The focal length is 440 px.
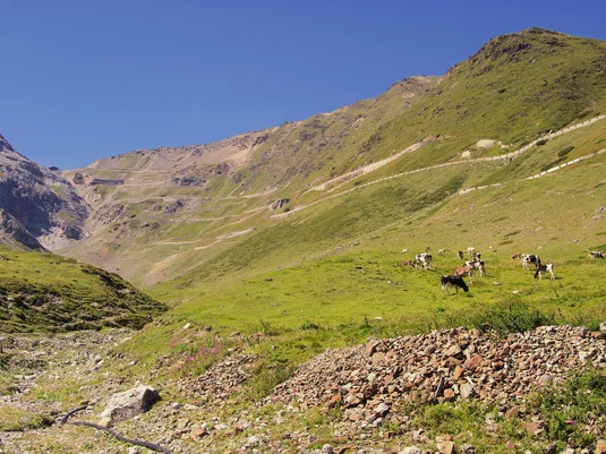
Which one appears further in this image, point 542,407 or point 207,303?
point 207,303

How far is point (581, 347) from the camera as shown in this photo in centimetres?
1429

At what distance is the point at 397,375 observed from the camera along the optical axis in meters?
16.8

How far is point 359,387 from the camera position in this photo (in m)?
17.1

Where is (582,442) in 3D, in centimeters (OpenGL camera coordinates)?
(733, -564, -1162)

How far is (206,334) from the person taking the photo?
30.3 meters

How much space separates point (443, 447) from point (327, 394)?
575 centimetres

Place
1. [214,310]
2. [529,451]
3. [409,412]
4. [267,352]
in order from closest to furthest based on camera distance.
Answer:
[529,451]
[409,412]
[267,352]
[214,310]

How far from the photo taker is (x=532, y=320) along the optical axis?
54.0 ft

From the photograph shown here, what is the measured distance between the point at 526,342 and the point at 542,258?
115 ft

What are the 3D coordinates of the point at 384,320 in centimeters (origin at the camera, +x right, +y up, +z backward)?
(513, -594, -2776)

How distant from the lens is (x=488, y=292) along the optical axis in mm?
37257

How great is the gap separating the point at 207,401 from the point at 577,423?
15.2 m

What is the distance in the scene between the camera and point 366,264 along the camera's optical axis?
55368 mm

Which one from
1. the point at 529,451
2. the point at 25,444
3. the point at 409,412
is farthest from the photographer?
the point at 25,444

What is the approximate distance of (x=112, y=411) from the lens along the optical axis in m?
20.7

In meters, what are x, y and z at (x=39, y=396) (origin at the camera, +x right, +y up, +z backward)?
(-16.74, -10.79, -27.63)

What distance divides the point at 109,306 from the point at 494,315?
68625 mm

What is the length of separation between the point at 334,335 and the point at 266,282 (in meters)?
28.6

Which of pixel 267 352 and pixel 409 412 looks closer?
pixel 409 412

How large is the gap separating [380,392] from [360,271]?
3524cm

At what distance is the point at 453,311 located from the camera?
90.3 ft

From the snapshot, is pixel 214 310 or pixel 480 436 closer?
pixel 480 436
